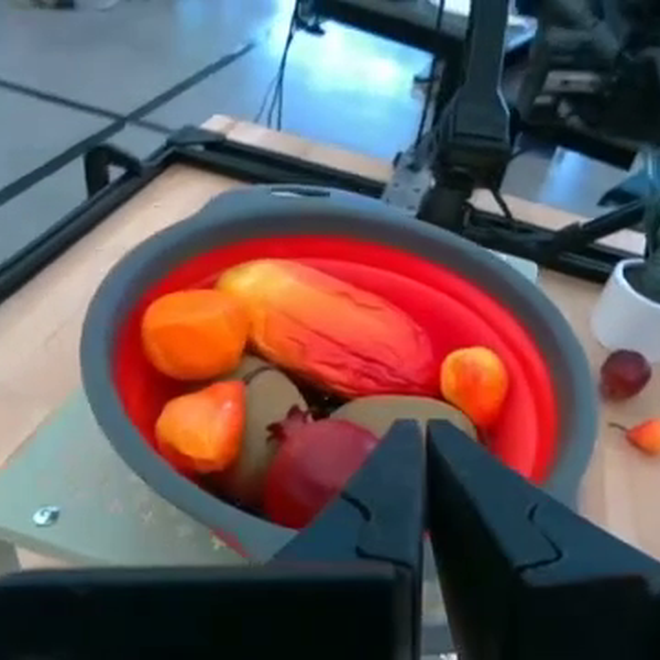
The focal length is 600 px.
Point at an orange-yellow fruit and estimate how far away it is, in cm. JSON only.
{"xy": [475, 382], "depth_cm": 26.7}
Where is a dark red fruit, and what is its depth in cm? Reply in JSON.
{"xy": [626, 373], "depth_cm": 57.2}
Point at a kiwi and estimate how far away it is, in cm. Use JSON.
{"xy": [373, 411], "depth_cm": 25.2}
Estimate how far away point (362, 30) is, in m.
1.145
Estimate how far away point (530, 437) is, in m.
0.250
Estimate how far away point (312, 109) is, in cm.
296.6
